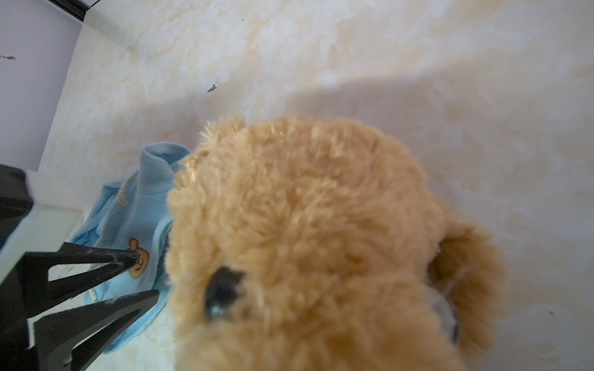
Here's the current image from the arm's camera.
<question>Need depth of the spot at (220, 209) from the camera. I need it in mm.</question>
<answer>About 65 mm.</answer>
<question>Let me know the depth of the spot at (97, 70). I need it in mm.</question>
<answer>Roughly 447 mm.</answer>
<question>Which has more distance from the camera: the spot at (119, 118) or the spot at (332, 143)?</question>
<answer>The spot at (119, 118).</answer>
